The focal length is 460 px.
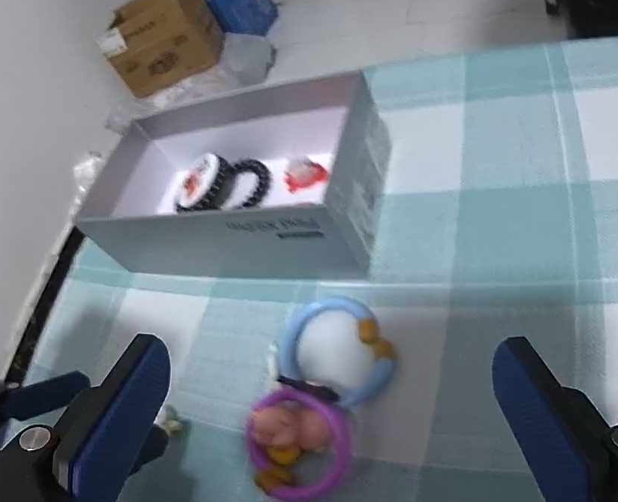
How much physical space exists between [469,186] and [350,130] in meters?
0.075

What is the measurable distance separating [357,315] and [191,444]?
11.0cm

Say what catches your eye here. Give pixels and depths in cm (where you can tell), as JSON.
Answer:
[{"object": "light blue bangle", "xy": [341, 352]}, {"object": "grey open-topped box", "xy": [247, 234], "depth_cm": 22.4}, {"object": "black beaded bracelet", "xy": [247, 181]}]

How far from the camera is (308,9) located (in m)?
1.347

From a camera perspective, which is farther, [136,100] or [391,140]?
[136,100]

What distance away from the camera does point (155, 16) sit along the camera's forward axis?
0.959 meters

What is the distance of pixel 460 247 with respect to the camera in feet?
0.731

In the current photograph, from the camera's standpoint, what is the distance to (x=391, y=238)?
0.244 meters

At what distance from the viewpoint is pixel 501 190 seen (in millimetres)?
230

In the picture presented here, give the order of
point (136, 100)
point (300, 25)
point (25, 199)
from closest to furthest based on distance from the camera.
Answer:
point (25, 199) → point (136, 100) → point (300, 25)

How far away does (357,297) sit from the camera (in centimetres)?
23.2

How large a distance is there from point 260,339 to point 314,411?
2.40 inches

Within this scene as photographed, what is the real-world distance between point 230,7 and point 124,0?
1.068 feet

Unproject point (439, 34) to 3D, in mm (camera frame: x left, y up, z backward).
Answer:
(-316, 524, -1007)

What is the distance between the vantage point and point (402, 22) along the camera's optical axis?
1.098 metres

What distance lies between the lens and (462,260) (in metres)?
0.218

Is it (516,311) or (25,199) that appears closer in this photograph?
(516,311)

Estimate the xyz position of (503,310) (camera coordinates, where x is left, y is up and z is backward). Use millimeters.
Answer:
(-87, -28, -195)
